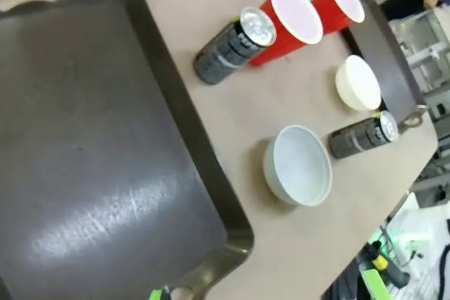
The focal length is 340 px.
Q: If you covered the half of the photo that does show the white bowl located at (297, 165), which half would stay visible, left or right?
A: left
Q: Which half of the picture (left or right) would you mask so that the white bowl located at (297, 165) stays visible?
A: left
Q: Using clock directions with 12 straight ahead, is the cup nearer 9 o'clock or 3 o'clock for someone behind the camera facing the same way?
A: 3 o'clock
